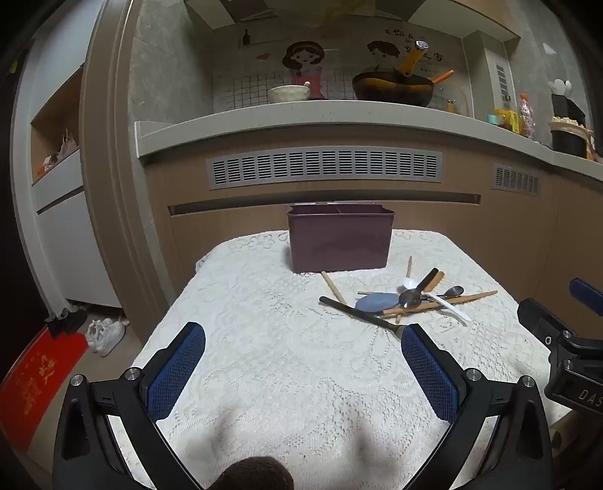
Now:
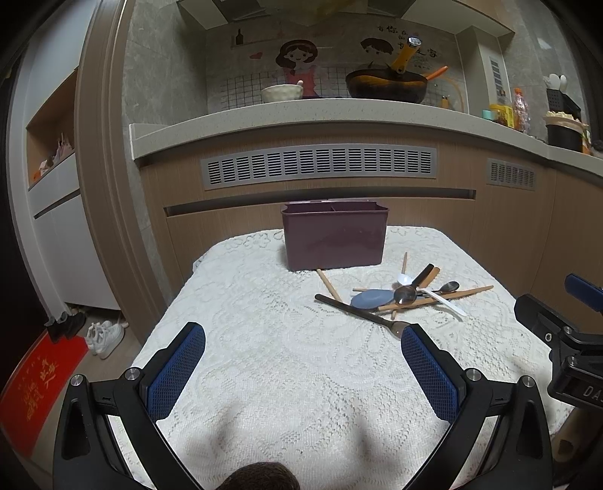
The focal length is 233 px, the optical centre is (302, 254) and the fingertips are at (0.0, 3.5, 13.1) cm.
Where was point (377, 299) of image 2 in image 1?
[382, 303]
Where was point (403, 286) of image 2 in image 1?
[408, 290]
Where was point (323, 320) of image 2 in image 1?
[328, 322]
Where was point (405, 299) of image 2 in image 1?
[410, 303]
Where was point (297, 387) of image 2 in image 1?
[300, 390]
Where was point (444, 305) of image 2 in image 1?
[448, 309]
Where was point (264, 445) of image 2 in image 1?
[266, 448]
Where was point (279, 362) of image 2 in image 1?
[282, 365]
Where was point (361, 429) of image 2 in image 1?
[365, 433]
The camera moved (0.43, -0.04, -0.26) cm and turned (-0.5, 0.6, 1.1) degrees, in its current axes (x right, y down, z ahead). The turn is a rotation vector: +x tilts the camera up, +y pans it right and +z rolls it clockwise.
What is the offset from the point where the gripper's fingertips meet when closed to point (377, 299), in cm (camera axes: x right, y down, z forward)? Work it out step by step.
In image 1: (382, 303)
Lens distortion: small
With the camera's turn undone = (382, 303) rotated by (0.5, -0.6, -1.1) degrees = (380, 299)
Shift in x = 380 - 377 = 3 px, too small to triangulate
Estimated depth ≈ 30.4 cm
Right of the camera ≈ 10.3 cm
Down from the camera ≈ 6.1 cm
From the fingertips = (right, down, depth) - fingertips = (10.3, 6.1, 30.4) - (0.0, 3.5, 13.1) = (10.3, 2.6, 17.3) cm
Is that point where the fingertips would close? no
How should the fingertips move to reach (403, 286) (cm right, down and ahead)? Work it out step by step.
In image 1: (408, 290)
Lens distortion: small
With the camera's turn undone = (408, 290) rotated by (0.5, -0.6, -1.1) degrees = (406, 286)
Shift in x = 406 - 403 = 3 px, too small to triangulate
Estimated depth ≈ 31.8 cm
Right of the camera ≈ 14.9 cm
Down from the camera ≈ 4.7 cm
From the fingertips = (right, down, depth) - fingertips = (14.9, 4.7, 31.8) - (0.0, 3.5, 13.1) = (14.9, 1.2, 18.7) cm
Is that point where the fingertips would close? no
